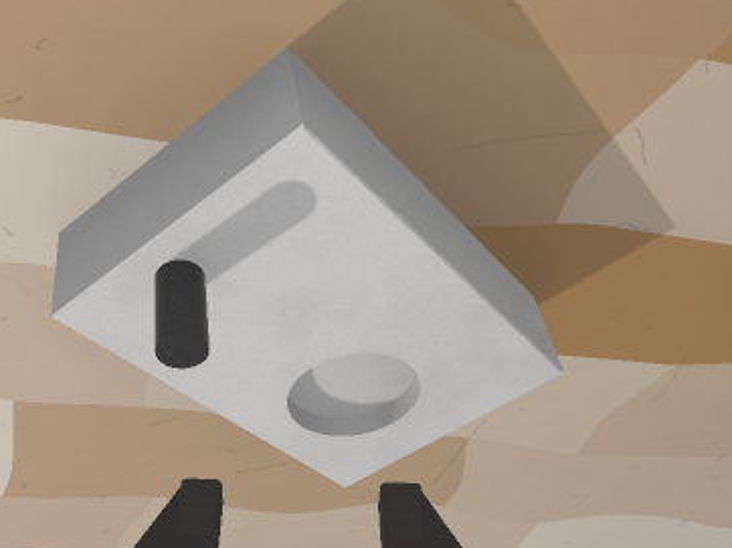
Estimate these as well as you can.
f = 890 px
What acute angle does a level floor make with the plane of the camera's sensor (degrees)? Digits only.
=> 46
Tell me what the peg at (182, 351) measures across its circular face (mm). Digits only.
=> 10
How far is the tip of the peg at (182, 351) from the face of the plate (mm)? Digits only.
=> 19
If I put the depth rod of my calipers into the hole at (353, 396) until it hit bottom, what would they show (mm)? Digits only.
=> 6
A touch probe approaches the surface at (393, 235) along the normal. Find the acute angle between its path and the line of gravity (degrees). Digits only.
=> 0
